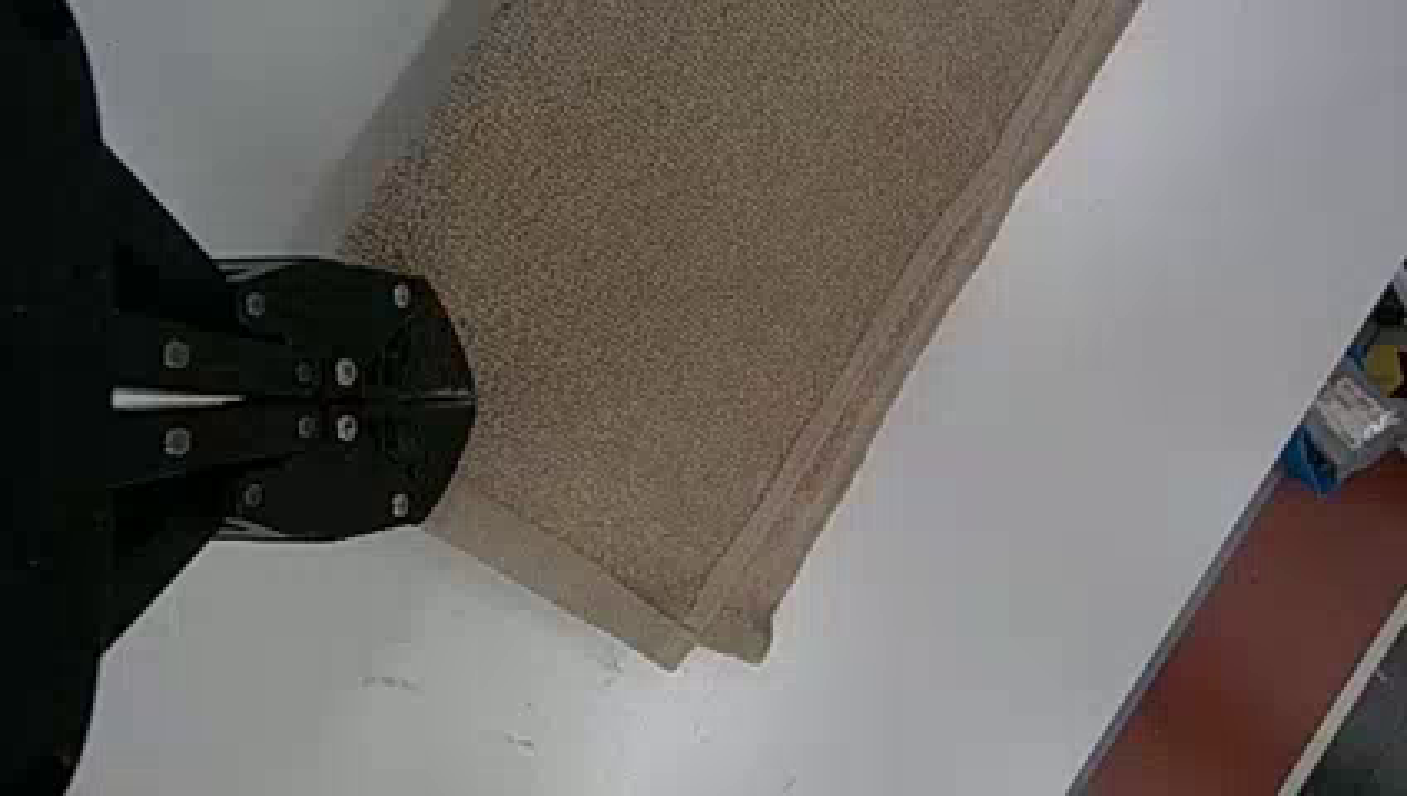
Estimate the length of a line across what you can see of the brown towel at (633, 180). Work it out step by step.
Physical size: about 17.2 cm
Opposite edges: (455, 79), (922, 346)
Size in the image = sqrt((922 - 455)^2 + (346 - 79)^2) = 538 px
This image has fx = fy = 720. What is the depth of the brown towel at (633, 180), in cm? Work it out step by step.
Depth = focal length * physical size / size in the image = 720 * 17.2 / 538 = 23.0 cm
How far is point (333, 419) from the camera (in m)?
0.150
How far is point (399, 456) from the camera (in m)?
0.166
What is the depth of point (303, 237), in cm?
18.1
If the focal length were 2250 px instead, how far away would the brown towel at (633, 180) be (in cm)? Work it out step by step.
Depth = focal length * physical size / size in the image = 2250 * 17.2 / 538 = 71.9 cm
